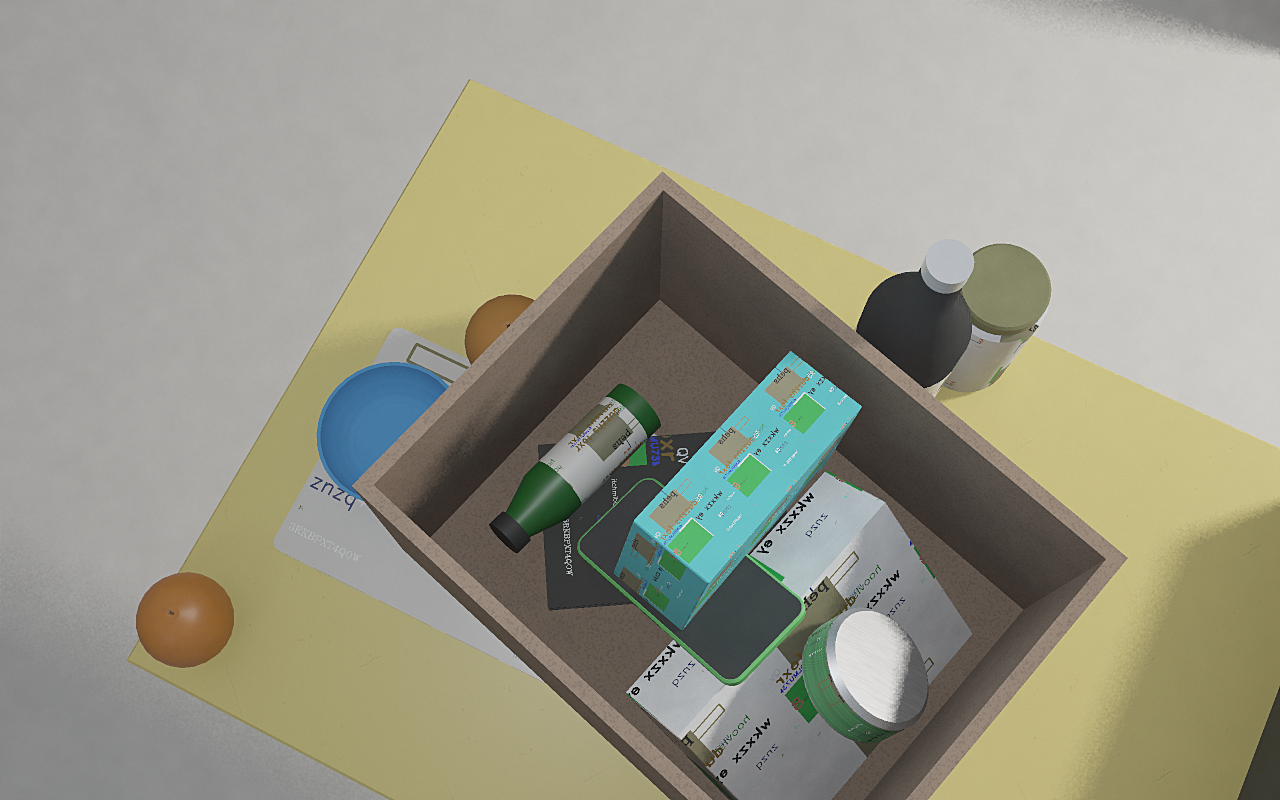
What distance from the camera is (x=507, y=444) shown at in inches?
46.39

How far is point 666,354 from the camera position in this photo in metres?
1.231

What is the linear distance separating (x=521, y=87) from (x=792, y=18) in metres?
0.378

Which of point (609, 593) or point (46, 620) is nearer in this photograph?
point (609, 593)

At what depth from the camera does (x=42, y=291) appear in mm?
1932

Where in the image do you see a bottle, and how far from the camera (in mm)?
(577, 466), 1102 mm

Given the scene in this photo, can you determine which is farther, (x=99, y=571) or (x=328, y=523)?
(x=99, y=571)

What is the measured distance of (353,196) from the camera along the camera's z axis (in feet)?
6.460

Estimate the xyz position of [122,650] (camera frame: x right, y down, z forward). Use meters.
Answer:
(-0.617, 0.299, 1.803)

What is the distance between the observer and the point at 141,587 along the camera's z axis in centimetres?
182.5

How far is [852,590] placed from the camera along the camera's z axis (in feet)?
3.388

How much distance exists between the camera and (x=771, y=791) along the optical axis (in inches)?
41.43

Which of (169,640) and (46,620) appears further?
(46,620)

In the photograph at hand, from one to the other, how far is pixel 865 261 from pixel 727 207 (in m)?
0.124

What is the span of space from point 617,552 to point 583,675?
157 millimetres

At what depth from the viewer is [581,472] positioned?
110.2 cm

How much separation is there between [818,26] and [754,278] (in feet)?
3.596

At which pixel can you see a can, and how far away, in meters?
[865,675], 0.981 meters

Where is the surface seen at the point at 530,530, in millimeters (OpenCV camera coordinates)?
(-80, 95, 1099)
